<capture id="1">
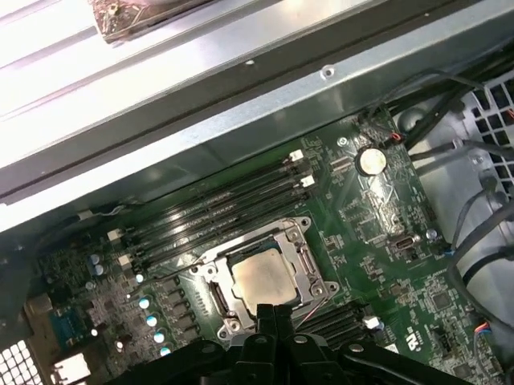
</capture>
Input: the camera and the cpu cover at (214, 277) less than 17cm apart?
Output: Nope.
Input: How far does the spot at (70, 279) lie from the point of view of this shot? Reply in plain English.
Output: Maybe 25.2cm.
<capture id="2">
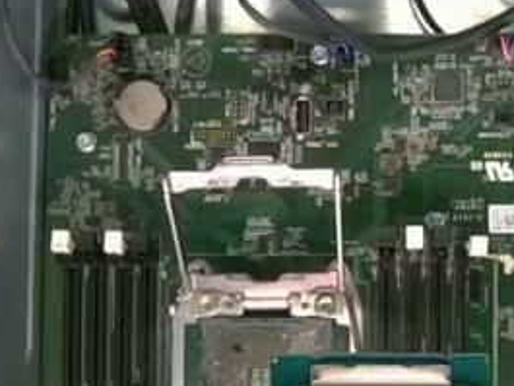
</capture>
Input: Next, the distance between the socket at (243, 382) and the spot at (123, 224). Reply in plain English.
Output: I get 7.9cm.
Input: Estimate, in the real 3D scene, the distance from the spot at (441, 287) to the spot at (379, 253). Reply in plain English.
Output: Estimated: 2.8cm.
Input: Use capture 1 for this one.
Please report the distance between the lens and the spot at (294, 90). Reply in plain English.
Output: Roughly 10.2cm from the viewpoint.
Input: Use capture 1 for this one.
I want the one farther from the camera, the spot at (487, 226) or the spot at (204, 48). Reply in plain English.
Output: My answer is the spot at (204, 48).
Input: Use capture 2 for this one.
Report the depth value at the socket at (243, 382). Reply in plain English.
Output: It's roughly 30.7cm from the lens.
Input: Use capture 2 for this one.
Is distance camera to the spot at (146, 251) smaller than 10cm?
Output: Nope.
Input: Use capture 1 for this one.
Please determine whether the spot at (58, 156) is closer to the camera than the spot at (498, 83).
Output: Yep.
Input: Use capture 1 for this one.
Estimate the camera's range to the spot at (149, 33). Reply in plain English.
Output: It's roughly 27.6cm from the lens.
